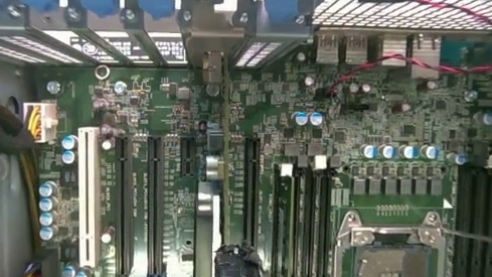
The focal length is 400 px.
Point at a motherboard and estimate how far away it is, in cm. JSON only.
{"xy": [306, 163], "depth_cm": 24.2}
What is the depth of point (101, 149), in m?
0.25
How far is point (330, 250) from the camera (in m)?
0.26
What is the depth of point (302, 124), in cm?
25.0
